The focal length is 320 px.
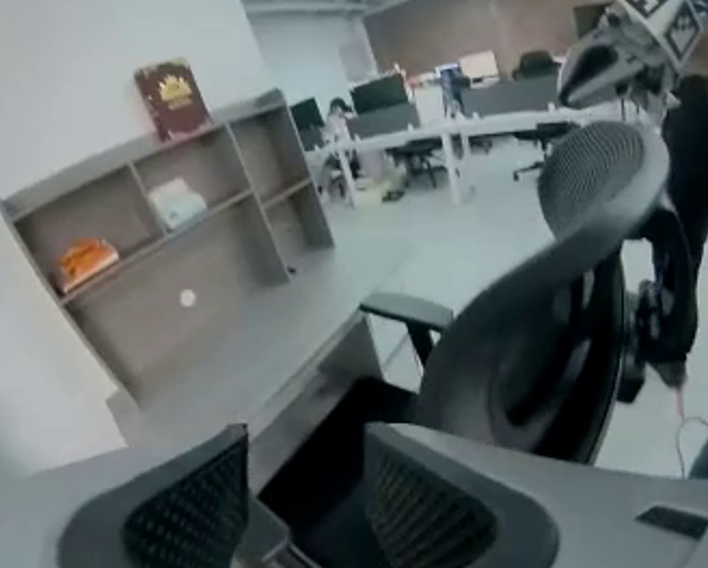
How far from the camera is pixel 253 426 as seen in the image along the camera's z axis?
688 millimetres

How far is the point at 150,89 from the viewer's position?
0.704 metres

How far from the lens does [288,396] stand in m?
0.749

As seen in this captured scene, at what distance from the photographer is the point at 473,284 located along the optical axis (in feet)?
6.959
